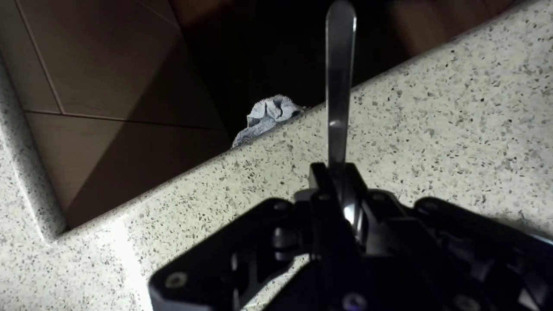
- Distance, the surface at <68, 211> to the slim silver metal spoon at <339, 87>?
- about 42.5 cm
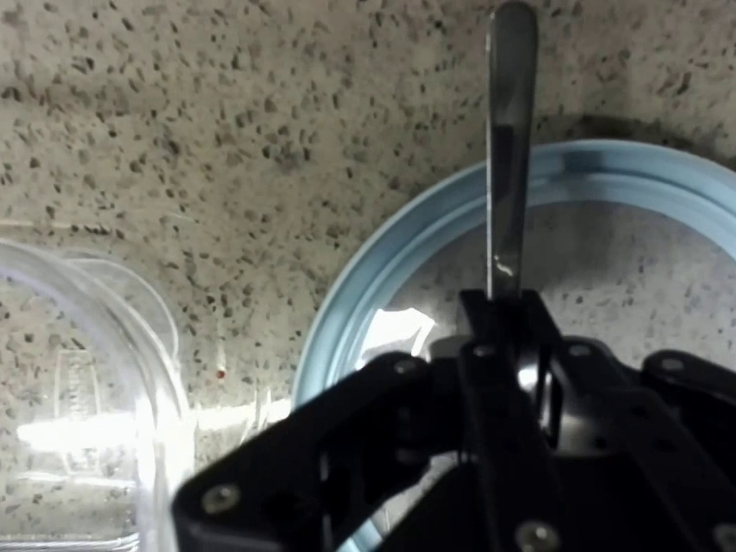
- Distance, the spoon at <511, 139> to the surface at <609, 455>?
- about 8.4 cm
